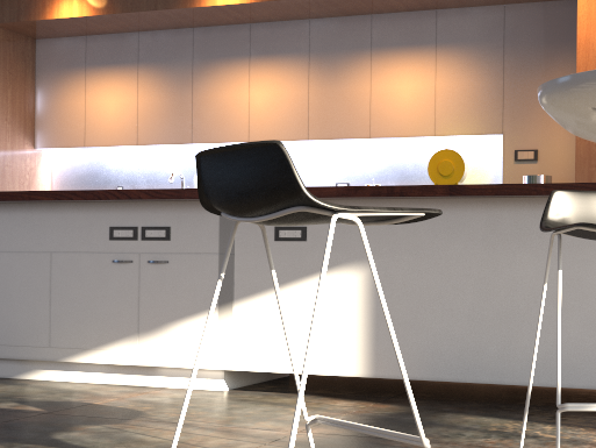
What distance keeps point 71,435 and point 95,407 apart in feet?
2.34

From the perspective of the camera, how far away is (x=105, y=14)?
775 cm

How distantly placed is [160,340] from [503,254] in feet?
5.68

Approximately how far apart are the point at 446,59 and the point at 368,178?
1.06m

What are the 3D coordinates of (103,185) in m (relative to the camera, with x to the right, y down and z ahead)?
(-1.60, -0.31, 8.61)

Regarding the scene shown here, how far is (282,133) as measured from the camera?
7.74 meters

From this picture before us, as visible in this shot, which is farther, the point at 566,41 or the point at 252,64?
the point at 252,64

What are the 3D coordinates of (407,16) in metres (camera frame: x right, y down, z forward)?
(0.78, -1.48, 7.40)

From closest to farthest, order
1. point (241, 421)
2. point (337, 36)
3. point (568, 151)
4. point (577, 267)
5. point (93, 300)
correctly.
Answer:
1. point (241, 421)
2. point (577, 267)
3. point (93, 300)
4. point (568, 151)
5. point (337, 36)

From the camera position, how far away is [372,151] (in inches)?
303

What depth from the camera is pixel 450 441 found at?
3537mm

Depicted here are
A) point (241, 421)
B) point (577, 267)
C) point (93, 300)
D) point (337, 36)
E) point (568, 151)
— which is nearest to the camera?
point (241, 421)

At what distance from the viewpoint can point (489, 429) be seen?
3.80 m

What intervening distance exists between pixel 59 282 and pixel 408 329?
185 centimetres

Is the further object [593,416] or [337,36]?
[337,36]

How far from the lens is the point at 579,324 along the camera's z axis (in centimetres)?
425

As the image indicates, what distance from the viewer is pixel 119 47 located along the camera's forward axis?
27.3 feet

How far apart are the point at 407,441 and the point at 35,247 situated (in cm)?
368

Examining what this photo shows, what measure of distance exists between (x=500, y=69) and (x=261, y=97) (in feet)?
5.96

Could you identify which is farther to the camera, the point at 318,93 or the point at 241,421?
the point at 318,93

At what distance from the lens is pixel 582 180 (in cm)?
631

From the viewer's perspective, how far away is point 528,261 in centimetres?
434

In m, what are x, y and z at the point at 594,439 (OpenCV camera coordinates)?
(1.06, 0.77, 3.60)
